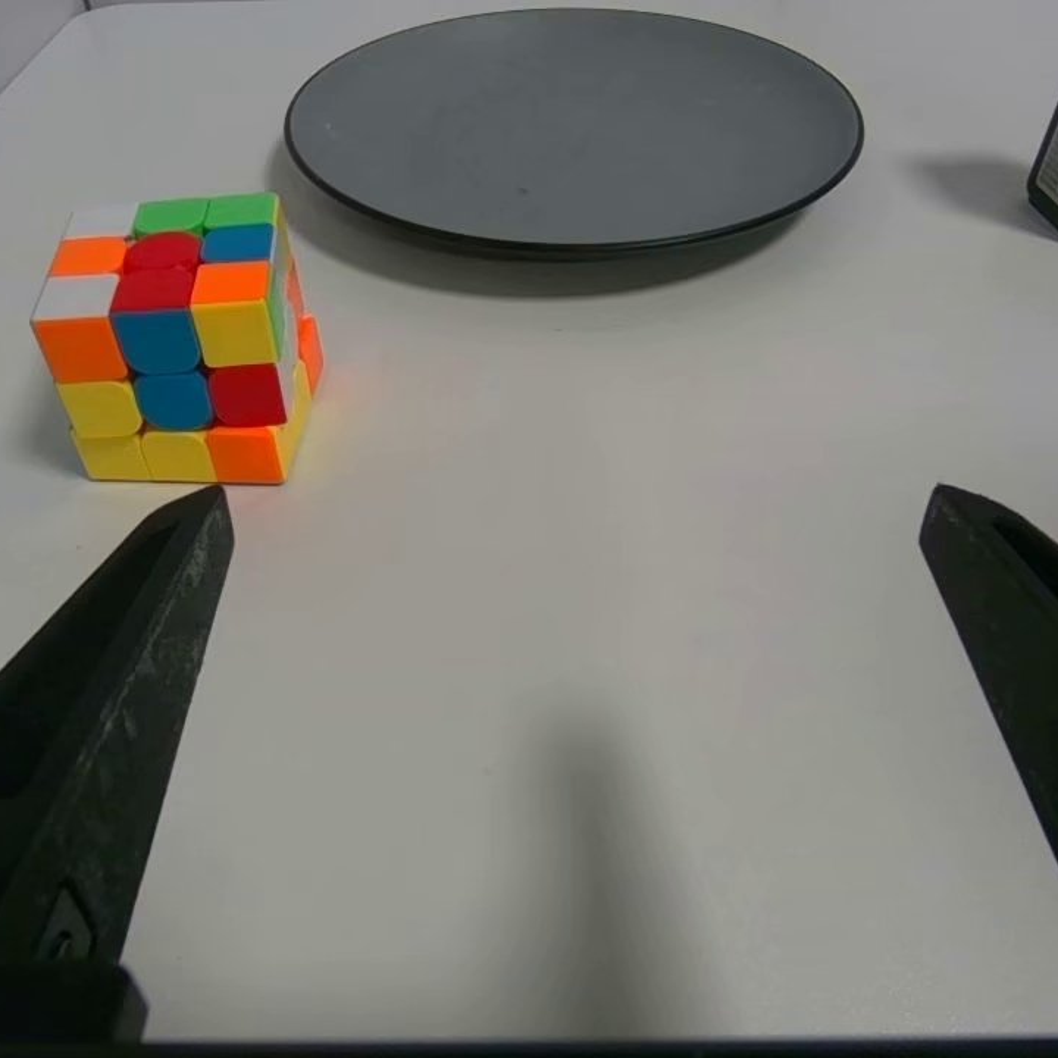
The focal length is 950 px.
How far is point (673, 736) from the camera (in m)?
0.206
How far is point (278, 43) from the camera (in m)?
0.503
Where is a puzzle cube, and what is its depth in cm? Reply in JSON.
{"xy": [177, 325], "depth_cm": 22.8}
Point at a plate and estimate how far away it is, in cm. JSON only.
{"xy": [548, 134], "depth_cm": 39.4}
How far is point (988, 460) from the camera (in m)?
0.262
